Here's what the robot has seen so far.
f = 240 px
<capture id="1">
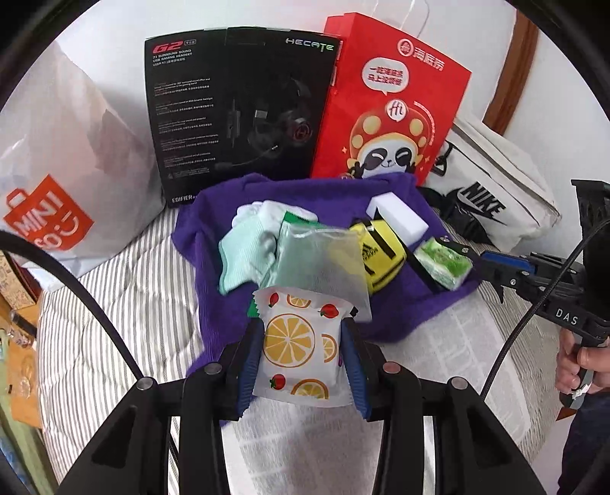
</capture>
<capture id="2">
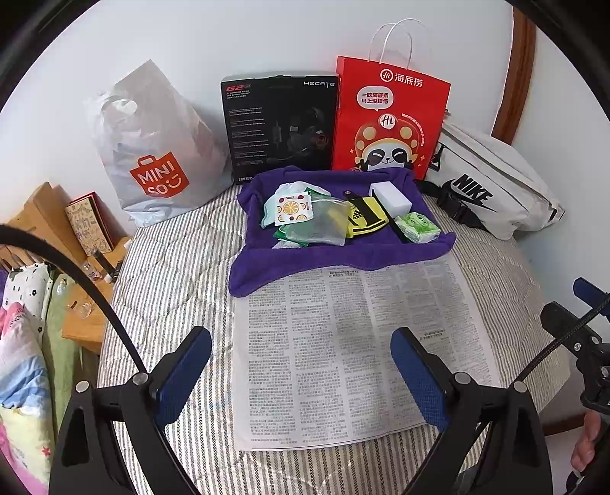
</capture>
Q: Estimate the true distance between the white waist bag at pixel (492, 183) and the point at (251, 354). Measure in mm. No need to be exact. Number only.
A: 557
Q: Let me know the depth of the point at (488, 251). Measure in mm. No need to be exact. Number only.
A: 385
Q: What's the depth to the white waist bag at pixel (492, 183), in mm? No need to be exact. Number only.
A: 354
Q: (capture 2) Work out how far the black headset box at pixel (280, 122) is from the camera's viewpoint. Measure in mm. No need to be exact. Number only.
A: 379
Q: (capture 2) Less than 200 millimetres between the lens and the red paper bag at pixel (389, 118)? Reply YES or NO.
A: NO.
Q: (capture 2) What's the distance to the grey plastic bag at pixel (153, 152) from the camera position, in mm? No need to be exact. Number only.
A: 278
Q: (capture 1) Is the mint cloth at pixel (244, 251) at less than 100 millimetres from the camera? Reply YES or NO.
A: NO.
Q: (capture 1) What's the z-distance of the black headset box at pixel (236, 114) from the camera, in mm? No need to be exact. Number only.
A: 216
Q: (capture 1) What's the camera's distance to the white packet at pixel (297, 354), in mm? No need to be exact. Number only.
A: 107
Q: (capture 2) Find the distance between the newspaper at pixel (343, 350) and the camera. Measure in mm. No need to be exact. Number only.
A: 279
